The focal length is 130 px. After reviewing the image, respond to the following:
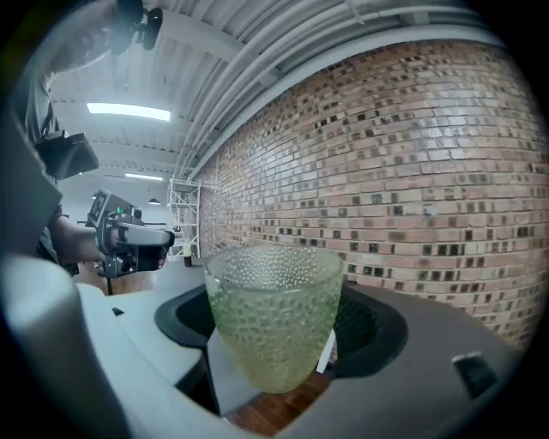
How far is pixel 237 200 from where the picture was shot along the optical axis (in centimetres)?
143.8

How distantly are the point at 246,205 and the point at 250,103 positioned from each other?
1381 mm

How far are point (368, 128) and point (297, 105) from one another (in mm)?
640

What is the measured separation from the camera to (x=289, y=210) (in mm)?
915

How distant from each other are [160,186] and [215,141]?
3.311 m

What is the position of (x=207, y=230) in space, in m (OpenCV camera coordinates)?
(-1.237, 0.267, 2.196)

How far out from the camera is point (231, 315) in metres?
0.051

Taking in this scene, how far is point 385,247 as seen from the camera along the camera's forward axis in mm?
498

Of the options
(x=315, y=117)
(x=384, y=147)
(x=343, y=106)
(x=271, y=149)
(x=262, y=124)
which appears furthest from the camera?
(x=262, y=124)

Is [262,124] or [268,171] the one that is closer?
[268,171]

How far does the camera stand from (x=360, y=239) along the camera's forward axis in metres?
0.586

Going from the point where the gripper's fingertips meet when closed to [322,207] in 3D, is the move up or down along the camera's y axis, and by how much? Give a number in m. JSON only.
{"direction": "up", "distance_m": 0.099}

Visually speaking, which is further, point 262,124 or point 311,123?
point 262,124

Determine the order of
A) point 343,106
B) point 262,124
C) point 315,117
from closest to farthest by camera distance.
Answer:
point 343,106 → point 315,117 → point 262,124

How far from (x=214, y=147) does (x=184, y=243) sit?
2119mm

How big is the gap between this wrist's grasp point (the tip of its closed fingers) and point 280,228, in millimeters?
863

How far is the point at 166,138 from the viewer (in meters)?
2.207

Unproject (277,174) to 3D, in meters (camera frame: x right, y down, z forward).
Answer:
(0.022, -0.331, 1.007)

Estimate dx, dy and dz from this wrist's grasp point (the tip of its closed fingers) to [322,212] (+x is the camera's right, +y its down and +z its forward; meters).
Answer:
(0.294, -0.074, 0.633)

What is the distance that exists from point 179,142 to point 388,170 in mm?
3843

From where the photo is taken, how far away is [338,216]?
0.675 m

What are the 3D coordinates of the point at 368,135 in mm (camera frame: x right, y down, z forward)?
(510, -435, 544)

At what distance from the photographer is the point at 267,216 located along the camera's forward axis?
1.075 metres

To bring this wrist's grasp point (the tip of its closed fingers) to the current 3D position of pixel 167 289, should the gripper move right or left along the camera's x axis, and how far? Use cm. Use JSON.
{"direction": "left", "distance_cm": 56.4}

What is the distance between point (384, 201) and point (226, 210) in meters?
1.629

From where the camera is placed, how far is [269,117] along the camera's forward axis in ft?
3.634

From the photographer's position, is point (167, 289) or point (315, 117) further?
point (315, 117)
